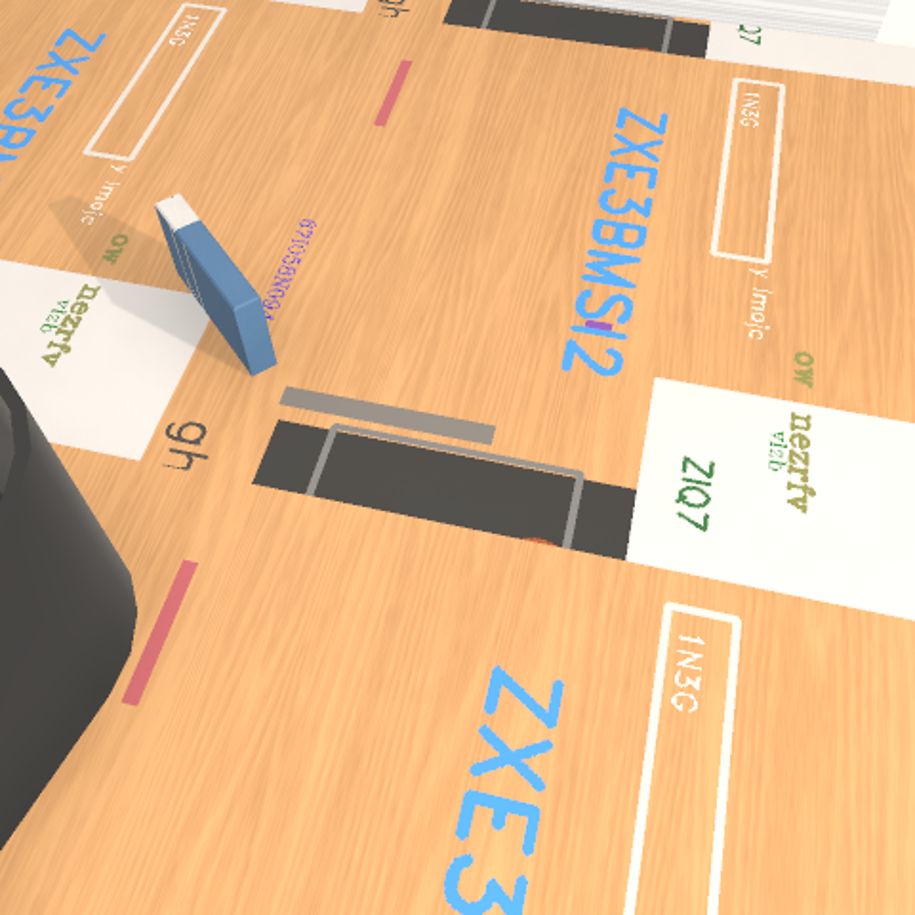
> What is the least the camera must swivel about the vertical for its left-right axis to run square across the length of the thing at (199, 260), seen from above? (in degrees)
34°.
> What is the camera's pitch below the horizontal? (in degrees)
57°.
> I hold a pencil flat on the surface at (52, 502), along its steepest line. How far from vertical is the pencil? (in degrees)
0°.
